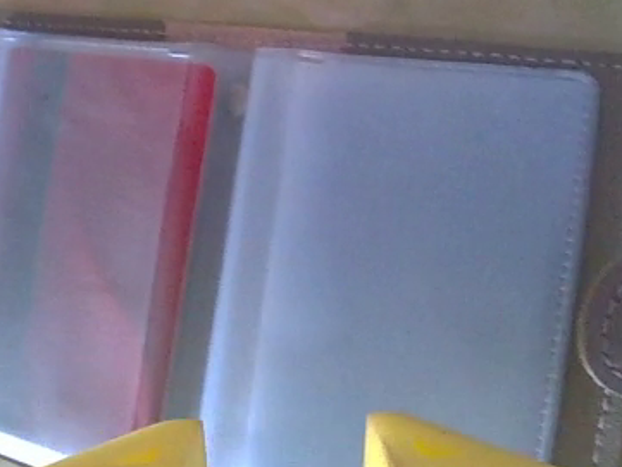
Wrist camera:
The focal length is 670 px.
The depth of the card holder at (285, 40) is 14 cm.
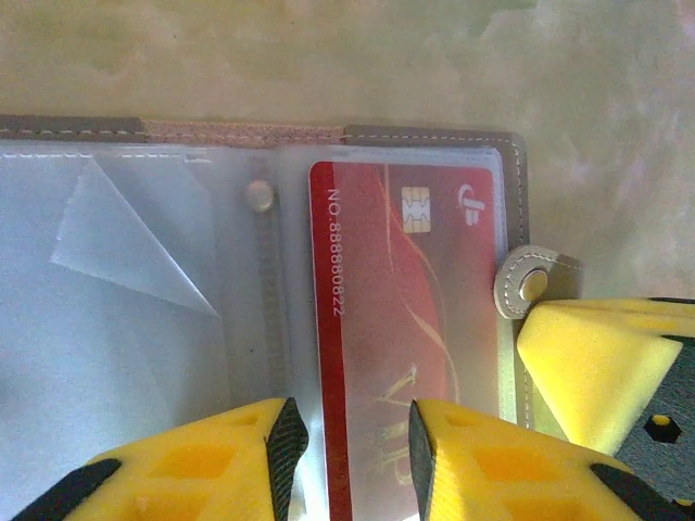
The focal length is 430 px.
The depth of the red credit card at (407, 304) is 11 cm.
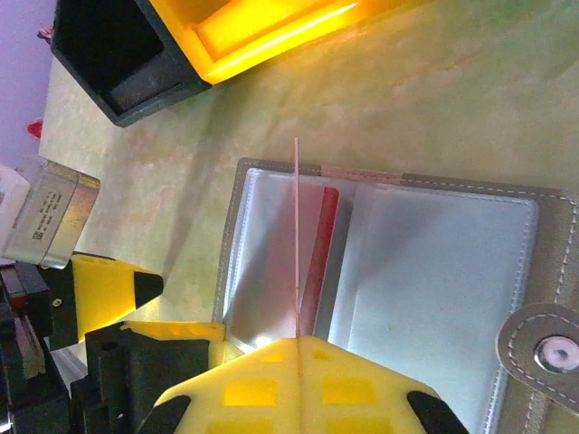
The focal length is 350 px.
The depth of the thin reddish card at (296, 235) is 16 cm.
